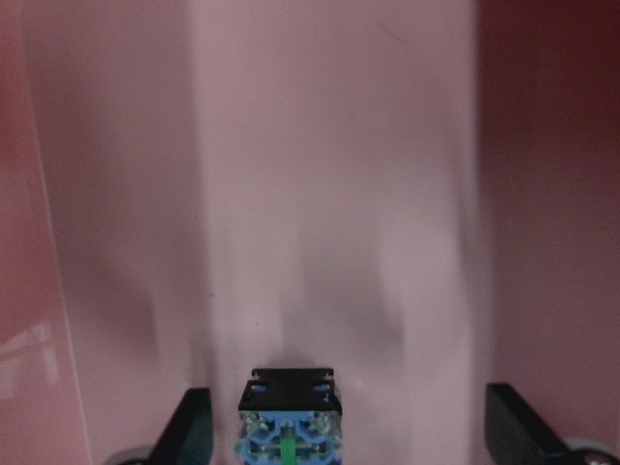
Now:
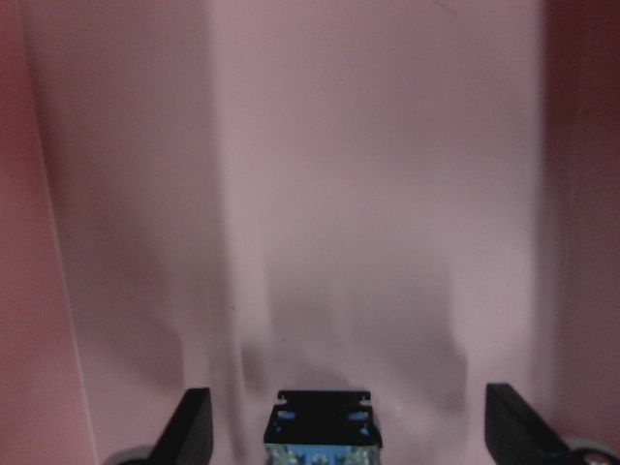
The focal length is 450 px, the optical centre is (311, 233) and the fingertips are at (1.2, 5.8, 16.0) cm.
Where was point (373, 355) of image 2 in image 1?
[335, 336]
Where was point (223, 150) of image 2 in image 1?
[202, 155]
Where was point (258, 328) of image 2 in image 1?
[234, 313]
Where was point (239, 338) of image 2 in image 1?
[218, 322]
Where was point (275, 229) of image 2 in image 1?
[248, 225]
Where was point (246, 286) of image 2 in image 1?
[223, 276]
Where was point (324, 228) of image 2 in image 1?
[289, 223]
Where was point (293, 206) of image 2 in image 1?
[262, 205]
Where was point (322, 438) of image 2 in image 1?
[290, 406]
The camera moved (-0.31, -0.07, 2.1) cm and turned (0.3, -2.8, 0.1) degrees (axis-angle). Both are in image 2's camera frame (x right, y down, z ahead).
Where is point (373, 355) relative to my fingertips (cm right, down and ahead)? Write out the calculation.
In image 1: (335, 336)
Lens distortion: small
Corrected for the turn = (335, 336) rotated by (-0.3, 2.8, -0.1) degrees = (357, 339)
Disparity in x = 357 − 373 = -16 px
Pixels from centre = 357 − 311 = 46 px
Depth = (focal length × move right − pixels from centre × move ahead) ÷ disparity = (450 × (-0.31) − 46 × 2.1) ÷ (-16) = (-139.5 − 96.6) ÷ (-16) = -236.1 ÷ (-16) = 14.8 cm
Right of the camera = (x − centre x) × depth ÷ focal length = (373 − 311) × 14.8 ÷ 450 = 2.0 cm
Down from the camera = (y − centre y) × depth ÷ focal length = (355 − 233) × 14.8 ÷ 450 = 4.0 cm
Offset = (right, down, depth) − fingertips = (2.0, 4.0, 14.8) − (1.2, 5.8, 16.0) = (0.8, -1.8, -1.2) cm
Would closing now pinch that exact spot? no
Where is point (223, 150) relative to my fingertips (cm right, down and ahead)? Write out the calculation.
In image 1: (202, 155)
Lens distortion: small
Corrected for the turn = (202, 155) rotated by (-0.3, 2.8, -0.1) degrees = (225, 158)
Disparity in y = 158 − 150 = 8 px, too small to triangulate
Depth by eye ≈ 14.2 cm
Right of the camera = (x − centre x) × depth ÷ focal length = (223 − 311) × 14.2 ÷ 450 = -2.8 cm
Down from the camera = (y − centre y) × depth ÷ focal length = (150 − 233) × 14.2 ÷ 450 = -2.6 cm
Offset = (right, down, depth) − fingertips = (-2.8, -2.6, 14.2) − (1.2, 5.8, 16.0) = (-4.0, -8.4, -1.8) cm
Would closing now pinch that exact spot? no
